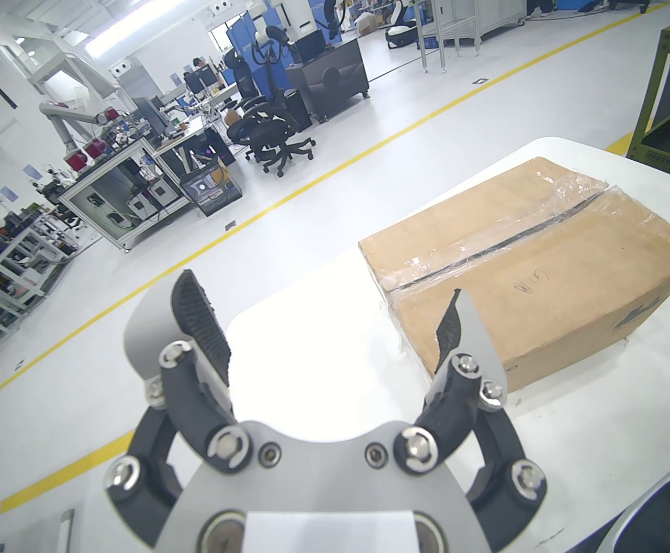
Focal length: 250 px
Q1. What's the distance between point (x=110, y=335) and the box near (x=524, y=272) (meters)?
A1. Estimated: 2.647 m.

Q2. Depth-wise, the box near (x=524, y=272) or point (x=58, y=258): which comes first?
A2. The box near (x=524, y=272) is nearer.

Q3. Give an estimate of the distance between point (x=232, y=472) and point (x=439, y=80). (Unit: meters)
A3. I get 4.005 m.

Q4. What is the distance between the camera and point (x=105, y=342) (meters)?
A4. 1.913 m from the camera.

